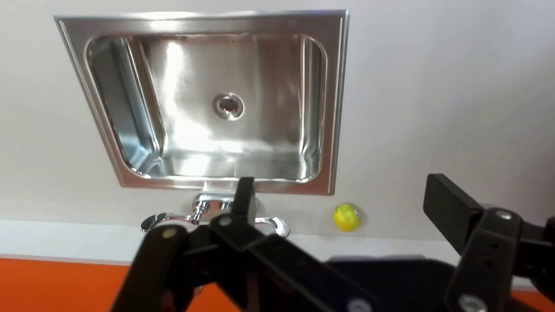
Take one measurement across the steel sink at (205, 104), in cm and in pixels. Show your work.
Real span ~ 48.2 cm
Opposite edges: (89, 106), (342, 102)
Span in the image = sqrt((342 - 89)**2 + (106 - 102)**2) = 253 px
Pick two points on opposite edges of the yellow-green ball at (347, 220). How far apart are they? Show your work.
Real span ~ 6.0 cm
Opposite edges: (347, 203), (347, 232)
Span in the image = 232 - 203 = 29 px
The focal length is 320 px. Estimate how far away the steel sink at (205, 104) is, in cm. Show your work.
Distance = focal length * real span / span in the image = 320 * 48.2 / 253 = 61.0 cm
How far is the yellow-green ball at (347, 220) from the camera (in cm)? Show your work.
Distance = focal length * real span / span in the image = 320 * 6.0 / 29 = 66.2 cm
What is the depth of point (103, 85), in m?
0.605
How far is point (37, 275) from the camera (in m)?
0.711
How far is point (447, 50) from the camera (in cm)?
50.0
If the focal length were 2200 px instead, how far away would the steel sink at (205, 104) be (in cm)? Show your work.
Distance = focal length * real span / span in the image = 2200 * 48.2 / 253 = 419.1 cm
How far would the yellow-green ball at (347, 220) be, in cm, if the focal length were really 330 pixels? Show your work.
Distance = focal length * real span / span in the image = 330 * 6.0 / 29 = 68.3 cm
